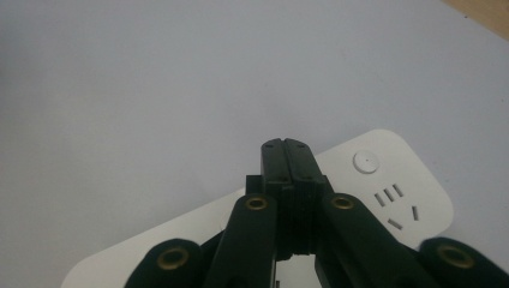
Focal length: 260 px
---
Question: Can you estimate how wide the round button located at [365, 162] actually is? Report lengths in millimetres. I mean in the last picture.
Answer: 14

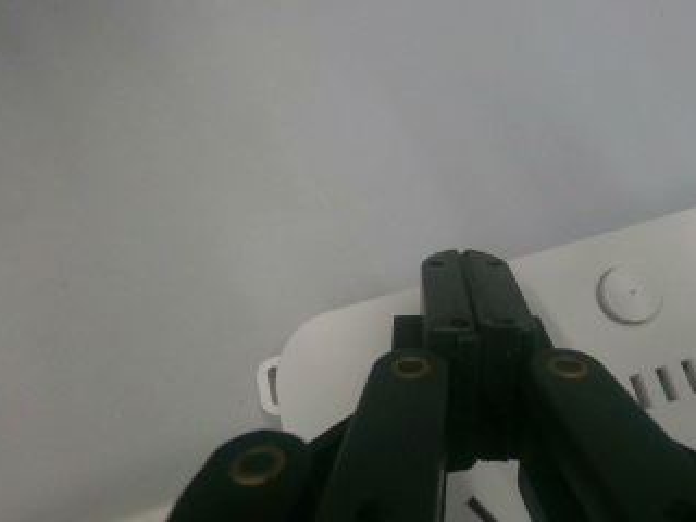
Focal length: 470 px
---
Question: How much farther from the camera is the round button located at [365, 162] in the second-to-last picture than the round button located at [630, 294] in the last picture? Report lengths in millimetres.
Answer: 36

